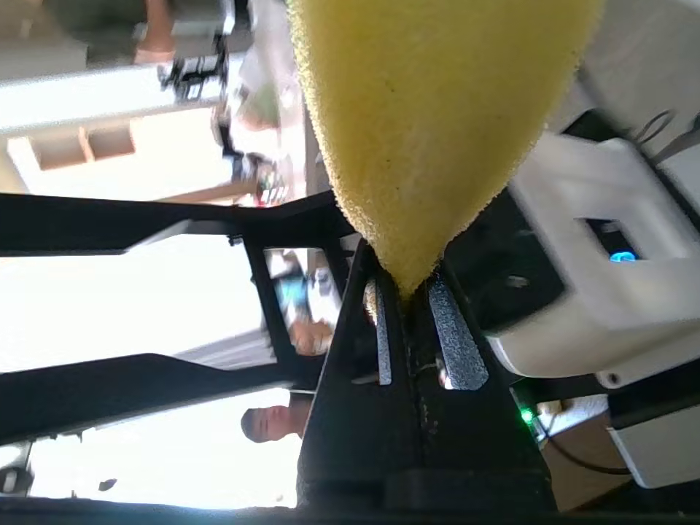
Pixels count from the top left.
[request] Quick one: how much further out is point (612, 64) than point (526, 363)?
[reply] 1.077m
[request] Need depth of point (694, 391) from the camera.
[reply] 0.374m
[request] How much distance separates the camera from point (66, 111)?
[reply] 2.977m
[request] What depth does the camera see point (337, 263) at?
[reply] 0.245m
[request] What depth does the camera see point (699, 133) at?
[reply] 0.923m
